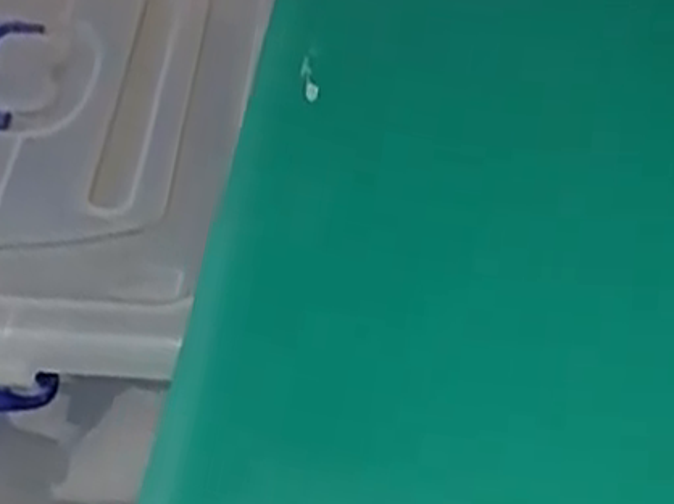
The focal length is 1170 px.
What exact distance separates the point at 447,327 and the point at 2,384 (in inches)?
19.26

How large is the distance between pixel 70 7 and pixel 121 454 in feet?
1.455

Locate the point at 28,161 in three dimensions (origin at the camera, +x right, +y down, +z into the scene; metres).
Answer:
(-0.254, -0.074, 0.980)

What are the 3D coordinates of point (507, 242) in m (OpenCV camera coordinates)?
(0.165, -0.009, 1.124)

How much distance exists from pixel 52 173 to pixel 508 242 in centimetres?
43.0

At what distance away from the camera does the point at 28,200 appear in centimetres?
95.9

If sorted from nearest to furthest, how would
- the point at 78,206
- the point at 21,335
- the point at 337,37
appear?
the point at 21,335, the point at 78,206, the point at 337,37

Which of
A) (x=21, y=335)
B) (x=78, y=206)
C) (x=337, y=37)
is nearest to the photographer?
(x=21, y=335)

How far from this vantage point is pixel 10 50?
109.7 cm

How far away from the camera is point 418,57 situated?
0.992 metres

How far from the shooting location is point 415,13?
37.34 inches

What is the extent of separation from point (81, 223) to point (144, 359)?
0.145 m

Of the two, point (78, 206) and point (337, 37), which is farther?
point (337, 37)

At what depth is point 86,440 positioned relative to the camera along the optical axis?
1.053 meters

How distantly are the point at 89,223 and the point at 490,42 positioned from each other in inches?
14.07

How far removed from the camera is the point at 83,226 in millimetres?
923

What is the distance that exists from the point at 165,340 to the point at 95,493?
267 mm

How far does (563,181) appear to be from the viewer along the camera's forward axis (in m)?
1.050

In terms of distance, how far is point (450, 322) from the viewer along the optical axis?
47.18 inches

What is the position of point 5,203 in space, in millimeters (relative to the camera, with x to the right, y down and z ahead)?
(-266, -39, 958)

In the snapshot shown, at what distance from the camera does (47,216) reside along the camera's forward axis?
0.941 meters

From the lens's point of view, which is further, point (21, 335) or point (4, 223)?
point (4, 223)

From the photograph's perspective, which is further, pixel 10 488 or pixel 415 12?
pixel 10 488
